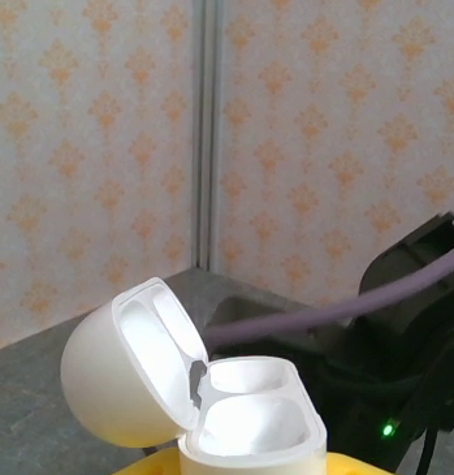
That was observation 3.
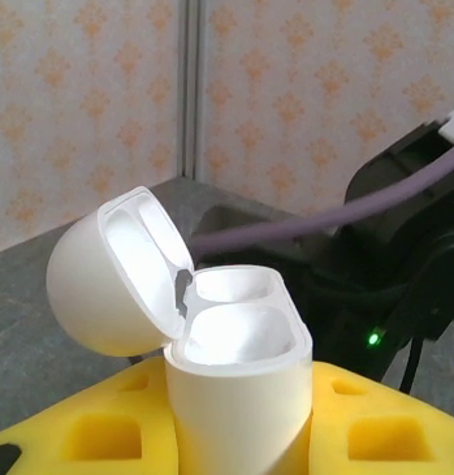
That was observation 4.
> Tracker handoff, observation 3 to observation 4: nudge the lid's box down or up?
up
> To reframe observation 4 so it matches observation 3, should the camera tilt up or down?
up
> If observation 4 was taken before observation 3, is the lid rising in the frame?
no
